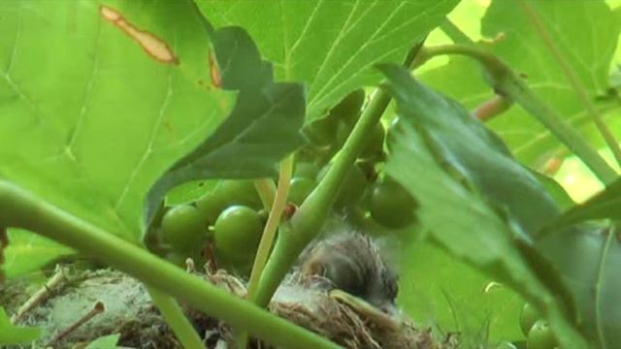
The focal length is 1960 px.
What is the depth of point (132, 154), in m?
0.463
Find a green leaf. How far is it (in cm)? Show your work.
Pixel: (245, 122)
Edges: (148, 221), (271, 68)
Span in pixels = √((271 − 148)² + (221 − 68)²) = 196 px
Real span ≈ 4.4 cm
Distance from the camera = focal length × real span / span in pixels = 1960 × 4.4 / 196 = 44.0 cm
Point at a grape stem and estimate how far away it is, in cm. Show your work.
Pixel: (319, 199)
Edges: (257, 303), (420, 44)
Span in pixels = √((420 − 257)² + (303 − 44)²) = 306 px
Real span ≈ 7.6 cm
Distance from the camera = focal length × real span / span in pixels = 1960 × 7.6 / 306 = 48.7 cm
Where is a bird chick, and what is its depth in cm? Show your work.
Pixel: (353, 269)
Edges: (311, 245), (397, 292)
Span in pixels = √((397 − 311)² + (292 − 245)²) = 98 px
Real span ≈ 2.7 cm
Distance from the camera = focal length × real span / span in pixels = 1960 × 2.7 / 98 = 54.0 cm
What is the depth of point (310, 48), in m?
0.478
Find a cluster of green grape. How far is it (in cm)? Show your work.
Pixel: (248, 216)
Edges: (163, 243), (384, 156)
Span in pixels = √((384 − 163)² + (243 − 156)²) = 238 px
Real span ≈ 6.6 cm
Distance from the camera = focal length × real span / span in pixels = 1960 × 6.6 / 238 = 54.4 cm
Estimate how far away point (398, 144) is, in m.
0.391
